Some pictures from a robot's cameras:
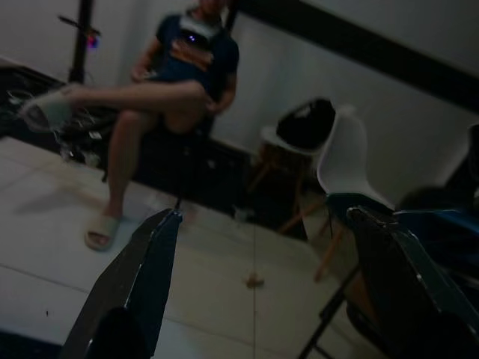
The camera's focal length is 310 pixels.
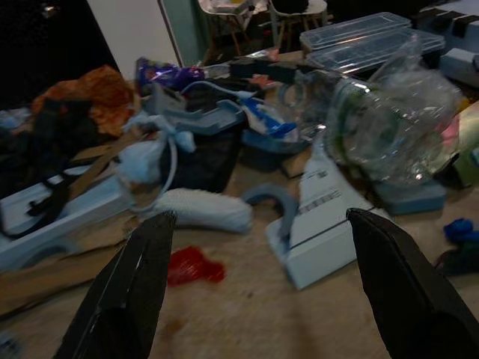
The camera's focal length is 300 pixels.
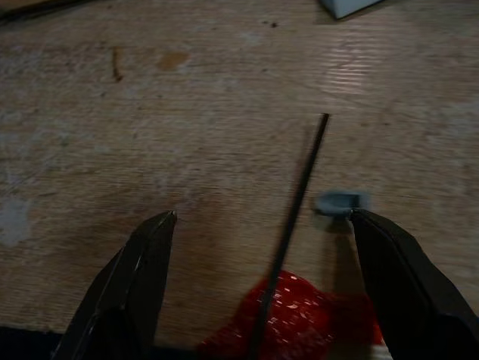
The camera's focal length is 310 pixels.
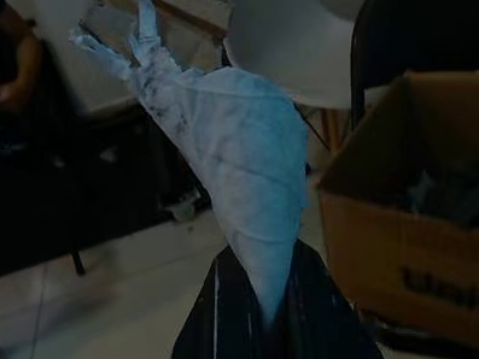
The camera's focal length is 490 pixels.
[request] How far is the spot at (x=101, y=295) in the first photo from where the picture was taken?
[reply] 7.0 cm
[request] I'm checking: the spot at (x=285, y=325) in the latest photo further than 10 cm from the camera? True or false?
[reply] False
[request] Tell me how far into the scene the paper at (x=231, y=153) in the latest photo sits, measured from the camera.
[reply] 8.5 cm
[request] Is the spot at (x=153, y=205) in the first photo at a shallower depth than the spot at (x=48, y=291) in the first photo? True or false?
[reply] False
